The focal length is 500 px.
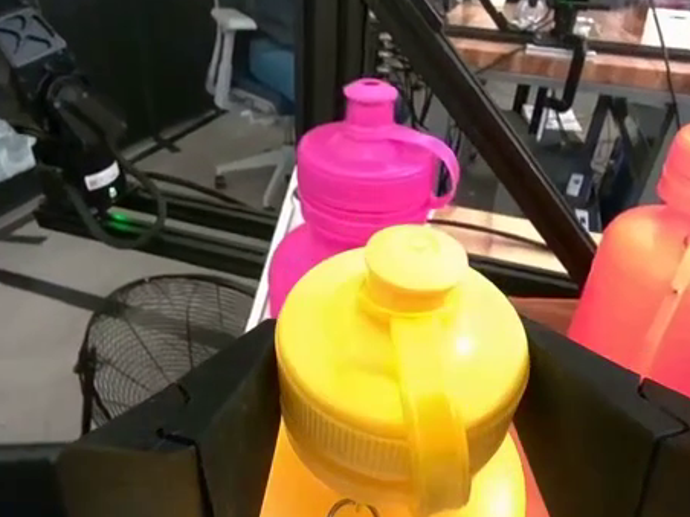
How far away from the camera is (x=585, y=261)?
299 mm

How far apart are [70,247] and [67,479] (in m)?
2.174

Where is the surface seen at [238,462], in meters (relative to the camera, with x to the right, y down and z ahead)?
(-0.016, 0.031, 0.076)

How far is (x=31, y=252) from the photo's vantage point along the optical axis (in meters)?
1.903

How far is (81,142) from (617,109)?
84.80 inches

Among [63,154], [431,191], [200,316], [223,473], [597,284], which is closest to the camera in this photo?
[223,473]

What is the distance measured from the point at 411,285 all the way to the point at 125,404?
1024mm

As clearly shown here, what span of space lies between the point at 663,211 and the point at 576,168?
1.971 meters

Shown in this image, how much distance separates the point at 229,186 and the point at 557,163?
4.764ft

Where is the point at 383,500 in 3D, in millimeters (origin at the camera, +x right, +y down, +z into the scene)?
(7, 44, 90)

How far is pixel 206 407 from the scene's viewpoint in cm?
6.8

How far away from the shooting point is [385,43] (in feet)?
0.940

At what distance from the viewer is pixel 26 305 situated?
165.4 cm

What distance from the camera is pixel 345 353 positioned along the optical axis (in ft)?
0.277

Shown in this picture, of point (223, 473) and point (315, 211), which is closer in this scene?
point (223, 473)

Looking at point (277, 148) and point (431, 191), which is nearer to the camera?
point (431, 191)

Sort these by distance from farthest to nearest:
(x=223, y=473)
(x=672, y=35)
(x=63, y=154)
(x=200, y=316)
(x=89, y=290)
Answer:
(x=89, y=290)
(x=672, y=35)
(x=200, y=316)
(x=63, y=154)
(x=223, y=473)

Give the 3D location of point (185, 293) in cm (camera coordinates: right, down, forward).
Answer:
(-26.7, 5.9, 84.1)

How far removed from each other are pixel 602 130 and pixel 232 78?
1627mm

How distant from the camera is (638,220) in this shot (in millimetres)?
210

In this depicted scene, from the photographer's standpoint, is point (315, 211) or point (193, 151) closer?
point (315, 211)

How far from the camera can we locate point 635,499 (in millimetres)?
61

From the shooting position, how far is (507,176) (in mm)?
288
